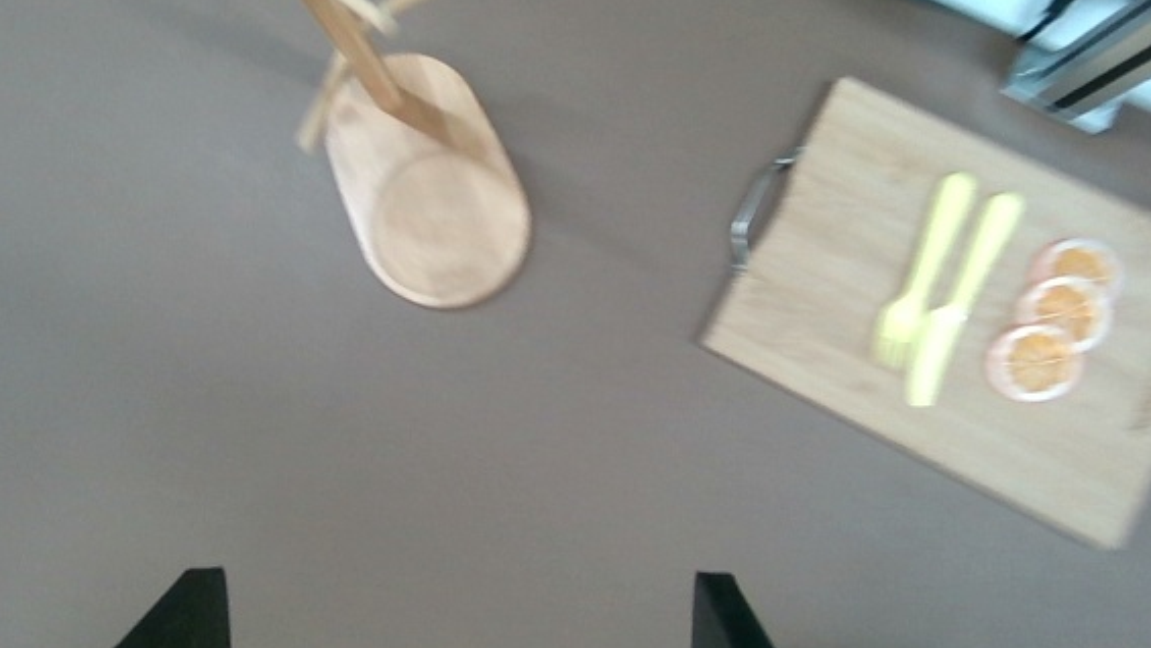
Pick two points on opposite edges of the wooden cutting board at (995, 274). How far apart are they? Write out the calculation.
Real size: about 23.8 cm
Opposite edges: (909, 449), (1048, 170)
Apparent size = sqrt((1048 - 909)^2 + (449 - 170)^2) = 312 px
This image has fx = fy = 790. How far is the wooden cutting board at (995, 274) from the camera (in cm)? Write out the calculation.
Distance from the camera = focal length * real size / apparent size = 790 * 23.8 / 312 = 60.3 cm
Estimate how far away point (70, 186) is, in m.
0.682
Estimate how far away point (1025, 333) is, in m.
0.578
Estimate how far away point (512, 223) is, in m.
0.634
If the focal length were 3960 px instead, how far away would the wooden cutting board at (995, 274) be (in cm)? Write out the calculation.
Distance from the camera = focal length * real size / apparent size = 3960 * 23.8 / 312 = 302.1 cm
